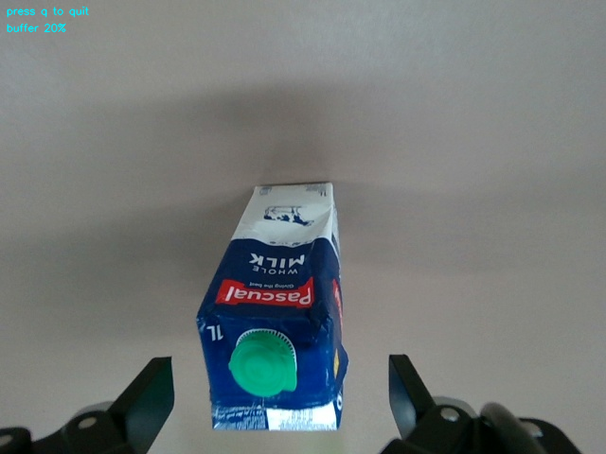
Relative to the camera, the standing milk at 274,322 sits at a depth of seven inches.
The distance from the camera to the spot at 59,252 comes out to fifteen inches.
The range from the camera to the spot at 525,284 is fifteen inches.
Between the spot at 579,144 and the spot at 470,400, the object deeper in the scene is the spot at 470,400.
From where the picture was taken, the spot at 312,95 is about twelve inches away.
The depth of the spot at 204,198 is fourteen inches.
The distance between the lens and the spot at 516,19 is eleven inches.
